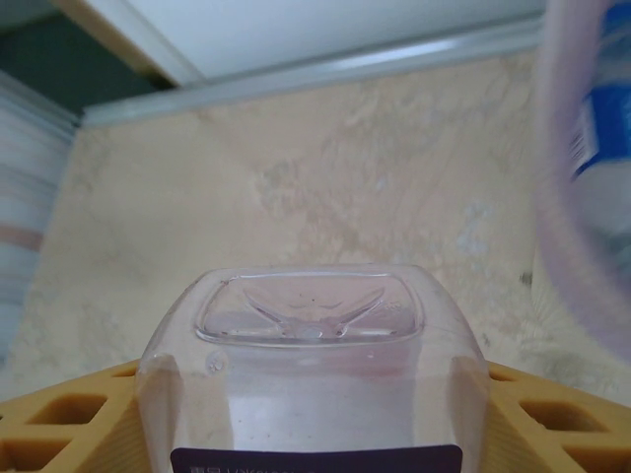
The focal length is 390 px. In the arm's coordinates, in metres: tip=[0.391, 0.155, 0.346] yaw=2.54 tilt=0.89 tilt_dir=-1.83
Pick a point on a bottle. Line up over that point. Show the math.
Bottle: pixel (601, 147)
Spot straight below the gripper: (316, 374)
Error right in the picture ≈ 0.091 m
Error up in the picture ≈ 0.083 m
Picture right, in the arm's axes = (cos(yaw), sin(yaw)) = (cos(2.54), sin(2.54)) = (-0.824, 0.566)
Picture up, in the arm's axes = (-sin(yaw), cos(yaw)) = (-0.566, -0.824)
Move = error right × picture right + error up × picture up = 0.091 × (-0.824, 0.566) + 0.083 × (-0.566, -0.824) = (-0.122, -0.017) m
Target = tip + move = (0.391, 0.155) + (-0.122, -0.017) = (0.269, 0.138) m
Distance to move = √((-0.122)² + (-0.017)²) = 0.123 m
Lined up already (within 0.02 m)? 0.123 ≥ 0.02, so no
